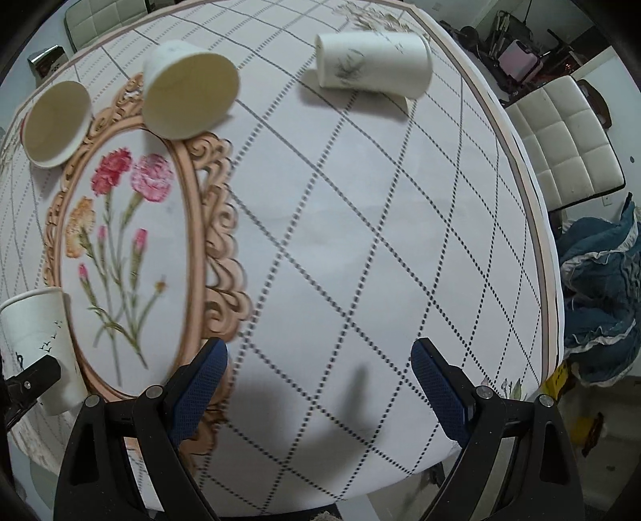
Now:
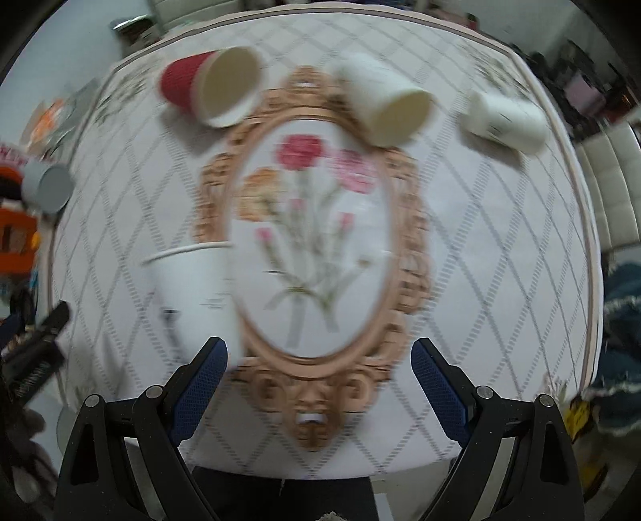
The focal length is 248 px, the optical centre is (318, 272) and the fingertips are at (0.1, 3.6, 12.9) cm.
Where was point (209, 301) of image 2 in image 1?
[45, 345]
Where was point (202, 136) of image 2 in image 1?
[50, 178]
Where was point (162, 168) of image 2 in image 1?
[27, 216]
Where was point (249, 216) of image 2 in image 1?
[72, 253]
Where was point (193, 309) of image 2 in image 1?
[34, 354]
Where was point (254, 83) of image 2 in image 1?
[88, 110]
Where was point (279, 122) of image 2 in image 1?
[100, 144]
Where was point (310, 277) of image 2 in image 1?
[115, 310]
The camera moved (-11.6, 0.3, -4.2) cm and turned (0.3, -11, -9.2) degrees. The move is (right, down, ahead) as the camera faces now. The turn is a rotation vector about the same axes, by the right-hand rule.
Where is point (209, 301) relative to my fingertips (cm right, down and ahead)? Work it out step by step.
Same point in image 1: (45, 345)
Lens distortion: too large to triangulate
Depth by eye: about 15.1 cm
Right of the camera: about -7.2 cm
Down from the camera: about 1.9 cm
From the fingertips = (right, down, depth) - fingertips = (-7.2, 1.9, 15.1) - (0.1, 3.6, 12.9) = (-7.3, -1.7, 2.2) cm
Would the fingertips close on that exact spot? no
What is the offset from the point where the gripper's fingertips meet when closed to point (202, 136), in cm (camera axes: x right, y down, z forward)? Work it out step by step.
Same point in image 1: (50, 178)
Lens distortion: too large to triangulate
Depth by eye: about 22.0 cm
Right of the camera: about -12.7 cm
Down from the camera: about -14.9 cm
From the fingertips = (right, down, depth) - fingertips = (-12.7, -14.9, 22.0) - (0.1, 3.6, 12.9) = (-12.8, -18.5, 9.1) cm
Would the fingertips close on that exact spot? no
